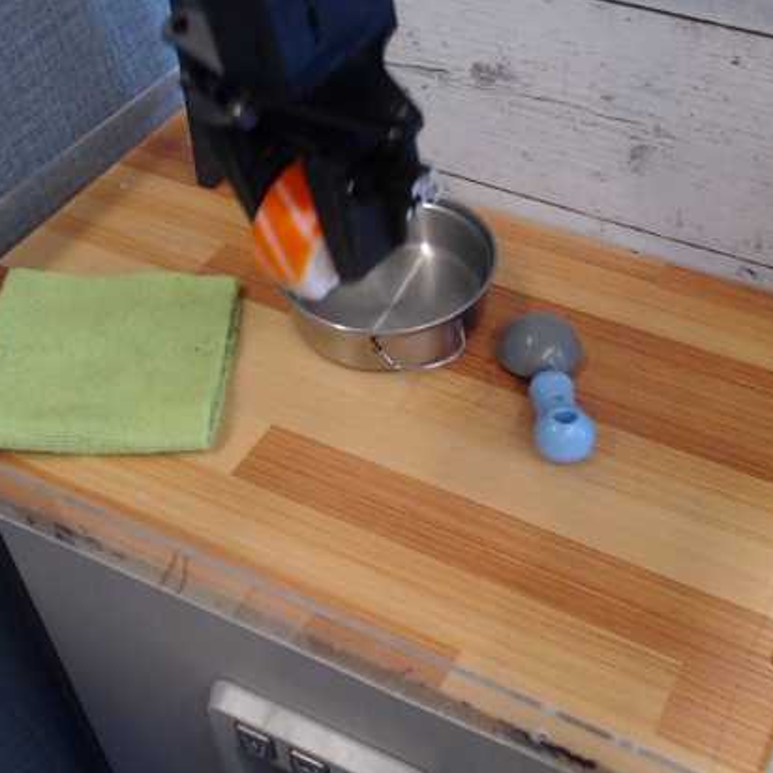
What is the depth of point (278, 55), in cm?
30.3
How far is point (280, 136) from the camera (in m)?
0.341
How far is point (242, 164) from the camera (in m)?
0.353
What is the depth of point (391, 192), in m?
0.319
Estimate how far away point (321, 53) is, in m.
0.314
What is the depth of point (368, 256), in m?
0.355
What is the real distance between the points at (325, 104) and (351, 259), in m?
0.053
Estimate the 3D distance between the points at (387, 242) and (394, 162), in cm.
4.6
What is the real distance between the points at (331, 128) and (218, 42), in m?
0.039
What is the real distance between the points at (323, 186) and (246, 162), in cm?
4.4
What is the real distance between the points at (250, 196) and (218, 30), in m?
0.062
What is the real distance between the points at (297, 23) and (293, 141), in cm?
4.3
